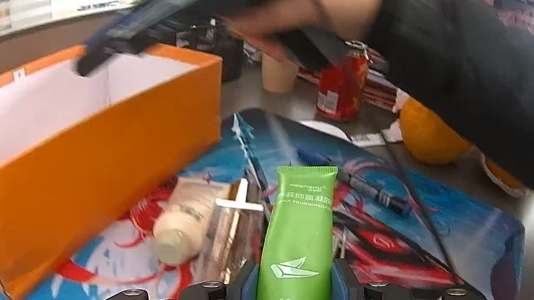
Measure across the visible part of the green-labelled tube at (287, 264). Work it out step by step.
Actual size ≈ 2.5 cm
Edge pixels: (261, 263), (330, 268)
Size in the image = √((330 − 261)² + (268 − 263)²) = 69 px
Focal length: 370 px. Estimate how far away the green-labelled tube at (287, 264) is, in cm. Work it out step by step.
Depth = focal length × actual size ÷ size in the image = 370 × 2.5 ÷ 69 = 13.4 cm
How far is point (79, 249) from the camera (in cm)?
22.9
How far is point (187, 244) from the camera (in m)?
0.23
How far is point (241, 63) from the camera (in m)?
0.57
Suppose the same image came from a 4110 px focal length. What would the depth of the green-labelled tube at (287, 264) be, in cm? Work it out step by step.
Depth = focal length × actual size ÷ size in the image = 4110 × 2.5 ÷ 69 = 148.9 cm
